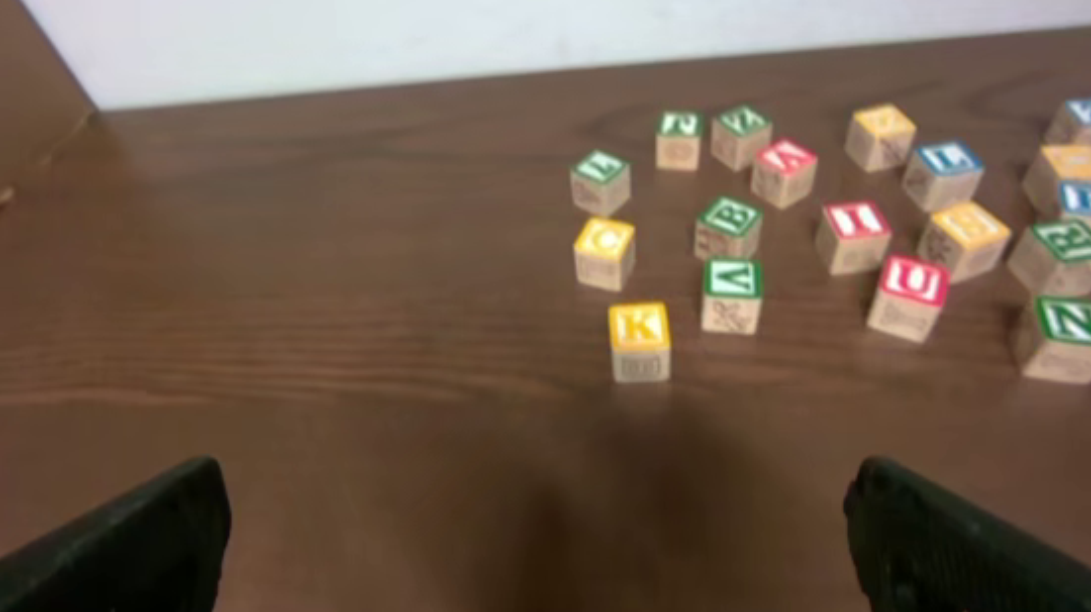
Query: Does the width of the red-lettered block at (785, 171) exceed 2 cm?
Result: yes
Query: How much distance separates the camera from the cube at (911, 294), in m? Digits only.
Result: 0.331
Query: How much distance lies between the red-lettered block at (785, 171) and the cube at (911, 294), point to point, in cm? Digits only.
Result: 11.5
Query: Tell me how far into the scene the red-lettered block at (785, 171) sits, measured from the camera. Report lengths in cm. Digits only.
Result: 41.1
